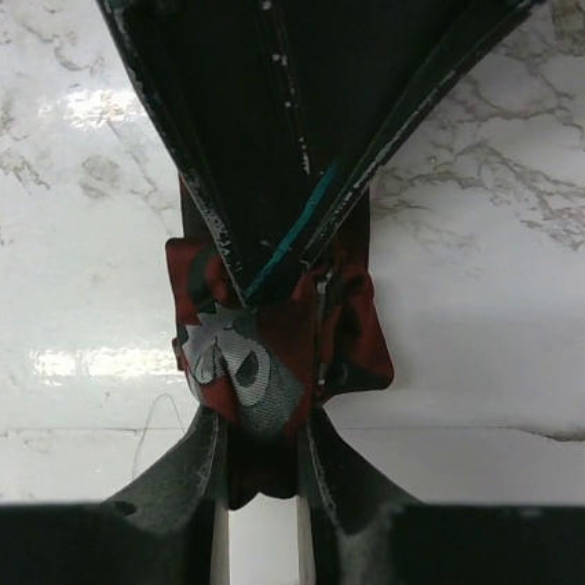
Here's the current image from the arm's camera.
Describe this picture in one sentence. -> A close-up view shows dark gripper fingers pinching a crumpled red and black cloth with a grey cartoon-like design, above a pale marbled surface, with a scuffed black object at the top.
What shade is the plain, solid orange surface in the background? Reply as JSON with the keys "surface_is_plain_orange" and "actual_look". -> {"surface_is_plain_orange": false, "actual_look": "whitish with grey marble-like veins"}
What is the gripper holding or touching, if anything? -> Crumpled, patterned red and black fabric
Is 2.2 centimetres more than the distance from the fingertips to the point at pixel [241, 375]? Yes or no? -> no
